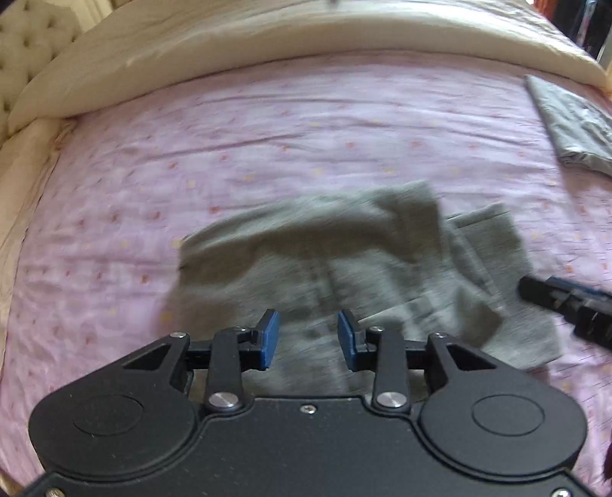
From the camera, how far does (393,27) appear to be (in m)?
0.398

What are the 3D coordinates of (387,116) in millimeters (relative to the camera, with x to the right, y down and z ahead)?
(104, -181, 344)

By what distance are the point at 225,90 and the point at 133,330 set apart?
40.3 cm

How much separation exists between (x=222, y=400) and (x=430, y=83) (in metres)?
0.493

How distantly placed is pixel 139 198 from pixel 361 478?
15.53 inches

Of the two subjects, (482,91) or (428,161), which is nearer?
(428,161)

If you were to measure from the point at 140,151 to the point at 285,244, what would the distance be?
1.140ft

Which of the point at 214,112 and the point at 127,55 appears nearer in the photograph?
the point at 214,112

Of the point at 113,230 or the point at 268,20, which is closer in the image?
the point at 113,230

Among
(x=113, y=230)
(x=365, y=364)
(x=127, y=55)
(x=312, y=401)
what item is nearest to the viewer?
(x=312, y=401)

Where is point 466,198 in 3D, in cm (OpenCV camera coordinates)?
(17.0, -5.8, 27.5)

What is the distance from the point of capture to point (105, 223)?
12.81 inches

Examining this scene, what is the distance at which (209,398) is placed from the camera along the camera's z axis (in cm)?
6.1

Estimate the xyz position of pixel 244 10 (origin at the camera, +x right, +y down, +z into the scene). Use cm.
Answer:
(-15.7, -59.4, 50.7)

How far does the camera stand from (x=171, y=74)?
17.91 inches

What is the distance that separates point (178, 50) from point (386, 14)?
41.6 centimetres

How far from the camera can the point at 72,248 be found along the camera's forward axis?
0.319 m

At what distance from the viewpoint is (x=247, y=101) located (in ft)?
1.306

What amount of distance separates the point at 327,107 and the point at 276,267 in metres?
0.270

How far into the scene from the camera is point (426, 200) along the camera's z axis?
0.205 meters

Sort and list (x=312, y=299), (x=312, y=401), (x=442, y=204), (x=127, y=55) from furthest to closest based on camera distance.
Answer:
(x=127, y=55), (x=442, y=204), (x=312, y=299), (x=312, y=401)

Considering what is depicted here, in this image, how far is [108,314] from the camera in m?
0.265

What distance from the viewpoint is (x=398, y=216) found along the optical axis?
8.07 inches
